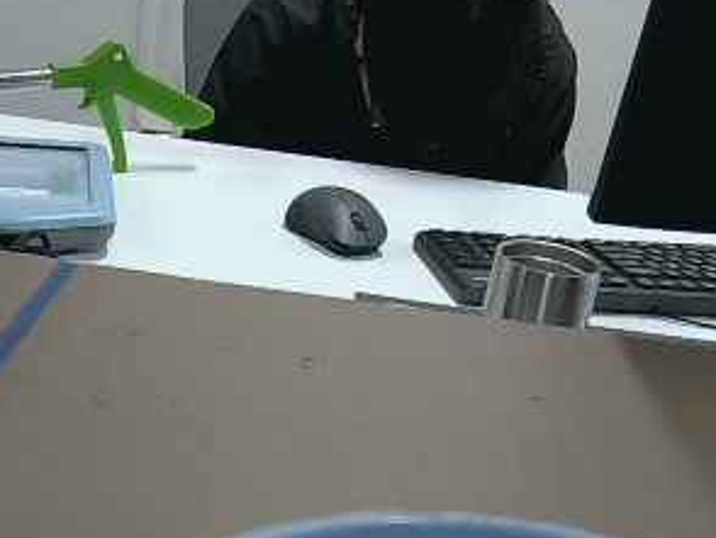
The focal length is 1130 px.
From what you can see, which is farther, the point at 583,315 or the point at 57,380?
the point at 583,315

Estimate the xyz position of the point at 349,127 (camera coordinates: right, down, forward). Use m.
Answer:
(-0.010, -0.164, 1.330)

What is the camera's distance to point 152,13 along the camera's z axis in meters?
2.417

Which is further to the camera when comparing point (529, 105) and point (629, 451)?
point (529, 105)

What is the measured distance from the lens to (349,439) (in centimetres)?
42.8

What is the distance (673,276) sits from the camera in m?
0.954

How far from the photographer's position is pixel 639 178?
0.631 metres

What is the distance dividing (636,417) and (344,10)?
3.108 feet

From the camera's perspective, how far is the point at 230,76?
4.512 feet

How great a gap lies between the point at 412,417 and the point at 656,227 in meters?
0.260

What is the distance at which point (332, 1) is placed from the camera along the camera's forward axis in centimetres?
135.5

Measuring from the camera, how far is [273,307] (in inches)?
21.33

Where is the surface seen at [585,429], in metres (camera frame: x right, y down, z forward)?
(0.095, 0.067, 0.466)

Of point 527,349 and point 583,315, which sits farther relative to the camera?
point 583,315

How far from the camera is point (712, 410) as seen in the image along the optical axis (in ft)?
1.651

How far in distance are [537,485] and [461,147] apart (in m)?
0.874

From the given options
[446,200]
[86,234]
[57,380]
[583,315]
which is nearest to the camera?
[57,380]

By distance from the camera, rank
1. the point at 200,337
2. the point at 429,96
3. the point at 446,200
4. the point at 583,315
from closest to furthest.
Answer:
the point at 200,337 < the point at 583,315 < the point at 446,200 < the point at 429,96

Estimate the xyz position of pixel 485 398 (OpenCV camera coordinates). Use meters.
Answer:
(0.055, 0.055, 0.481)

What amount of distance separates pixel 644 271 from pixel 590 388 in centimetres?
47.3

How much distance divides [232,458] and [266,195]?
698 millimetres

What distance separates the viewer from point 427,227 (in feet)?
3.470

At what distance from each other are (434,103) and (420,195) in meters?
0.137
